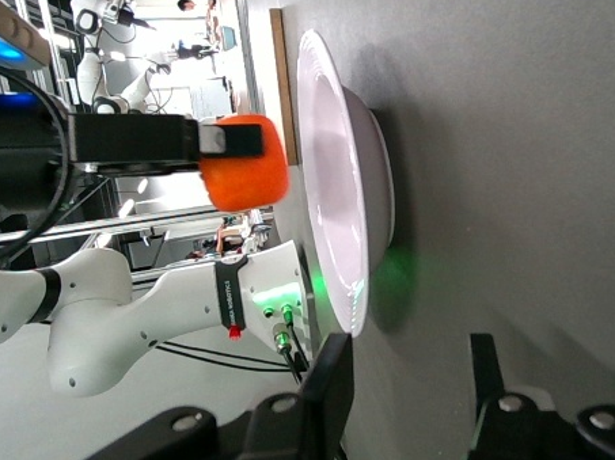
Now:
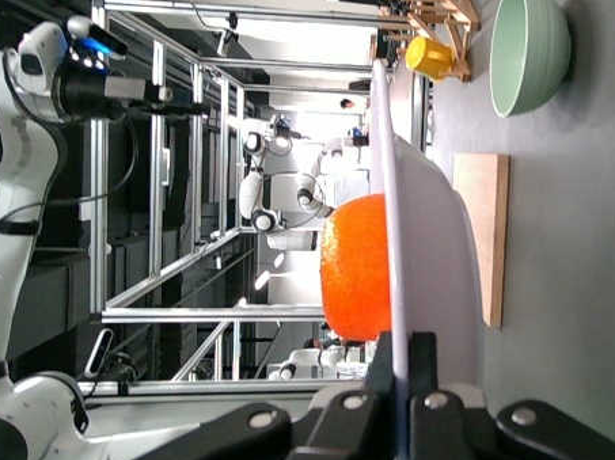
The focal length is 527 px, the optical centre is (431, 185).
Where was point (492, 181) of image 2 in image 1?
[270, 34]
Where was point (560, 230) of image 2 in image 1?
hidden
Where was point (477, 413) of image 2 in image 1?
on the gripper
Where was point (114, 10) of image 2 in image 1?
out of view
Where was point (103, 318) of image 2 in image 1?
out of view
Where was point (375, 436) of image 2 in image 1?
on the gripper
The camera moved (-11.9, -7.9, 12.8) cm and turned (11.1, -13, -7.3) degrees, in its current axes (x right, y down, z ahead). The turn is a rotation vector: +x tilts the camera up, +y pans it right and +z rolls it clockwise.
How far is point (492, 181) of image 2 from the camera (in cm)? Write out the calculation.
Same point in image 1: (270, 34)
Lens distortion: small
Without the rotation = (270, 34) rotated by (-11.1, 13, 7.3) degrees = (410, 133)
Shift in x = 410 − 492 = -82 px
Pixels from centre = 410 − 431 = -21 px
Depth = (focal length × move right − pixels from centre × move ahead) ÷ shift = (527 × (-11.9) − (-21) × 12.8) ÷ (-82) = (-6271.3 − (-268.8)) ÷ (-82) = -6002.5 ÷ (-82) = 73.2 cm
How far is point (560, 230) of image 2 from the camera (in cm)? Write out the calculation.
Same point in image 1: hidden, so can't triangulate
Depth ≈ 52.4 cm
